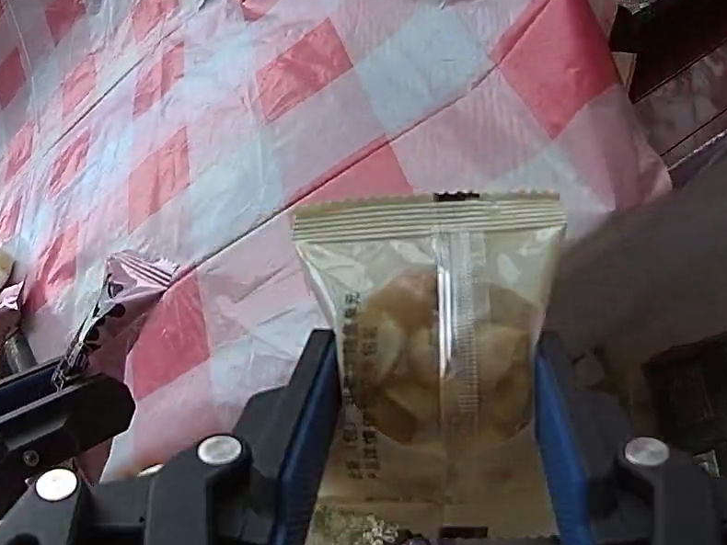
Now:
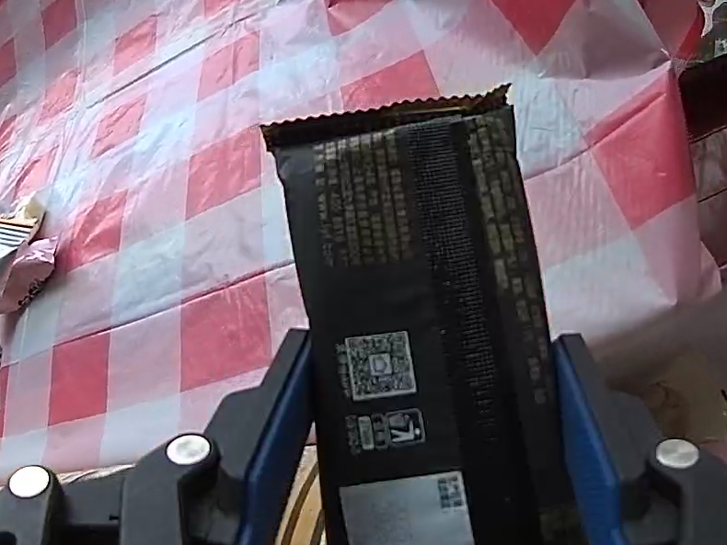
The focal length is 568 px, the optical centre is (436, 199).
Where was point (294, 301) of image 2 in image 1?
[224, 291]
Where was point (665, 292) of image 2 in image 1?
[601, 199]
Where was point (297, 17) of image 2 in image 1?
[216, 18]
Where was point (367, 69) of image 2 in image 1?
[280, 48]
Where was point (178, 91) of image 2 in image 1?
[118, 116]
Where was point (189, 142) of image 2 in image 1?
[128, 161]
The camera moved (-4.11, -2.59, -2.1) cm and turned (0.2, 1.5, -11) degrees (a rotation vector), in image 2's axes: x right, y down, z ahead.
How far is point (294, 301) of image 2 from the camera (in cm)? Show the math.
In image 1: (224, 291)
Lens distortion: too large to triangulate
Depth ≈ 26.0 cm
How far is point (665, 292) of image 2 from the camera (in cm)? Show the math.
In image 1: (601, 199)
Lens distortion: too large to triangulate
Depth ≈ 21.0 cm
